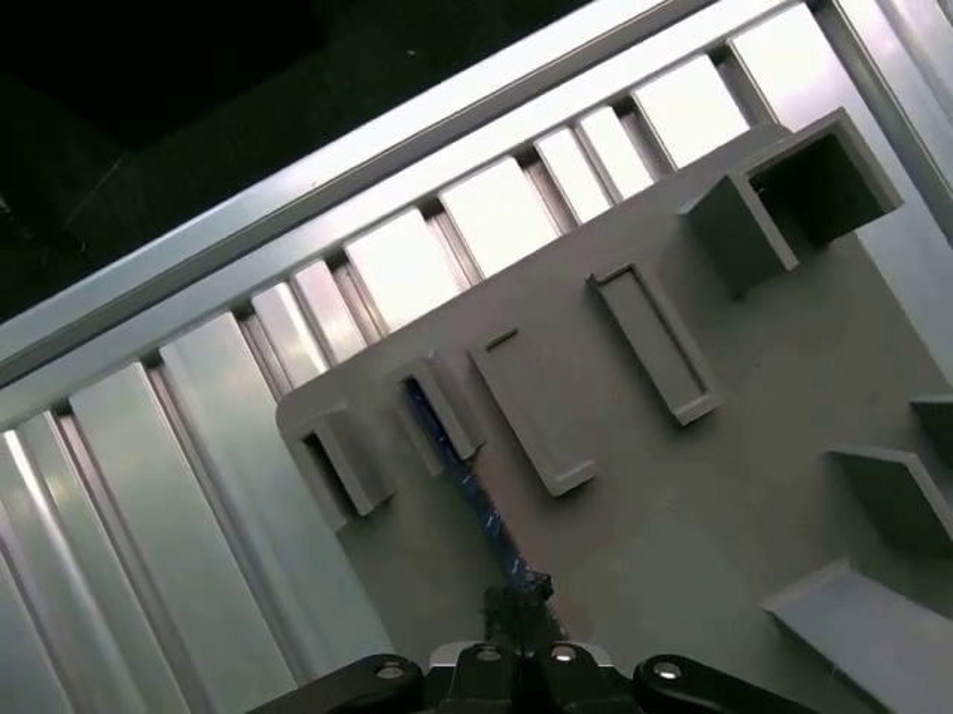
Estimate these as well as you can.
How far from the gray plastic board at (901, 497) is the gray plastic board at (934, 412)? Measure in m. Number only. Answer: 0.039
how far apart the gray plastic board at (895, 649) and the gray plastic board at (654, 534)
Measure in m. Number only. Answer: 0.071
